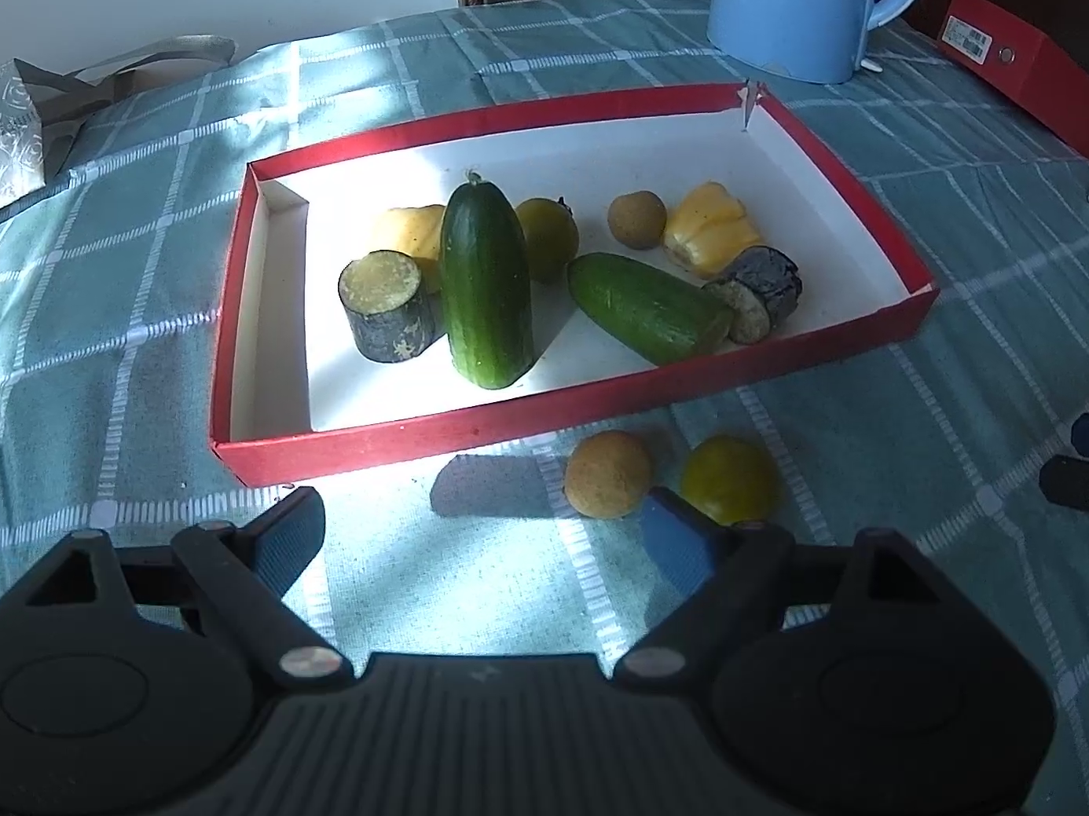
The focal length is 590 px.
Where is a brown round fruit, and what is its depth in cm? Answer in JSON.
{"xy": [609, 469], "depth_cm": 18.3}
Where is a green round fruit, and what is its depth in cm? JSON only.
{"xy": [551, 238], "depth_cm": 24.7}
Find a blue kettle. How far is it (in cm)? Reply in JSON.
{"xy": [797, 11], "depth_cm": 37.9}
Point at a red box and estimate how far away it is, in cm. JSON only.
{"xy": [281, 369], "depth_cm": 24.3}
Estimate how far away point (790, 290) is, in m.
0.217
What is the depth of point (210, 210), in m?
0.326
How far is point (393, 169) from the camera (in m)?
0.318
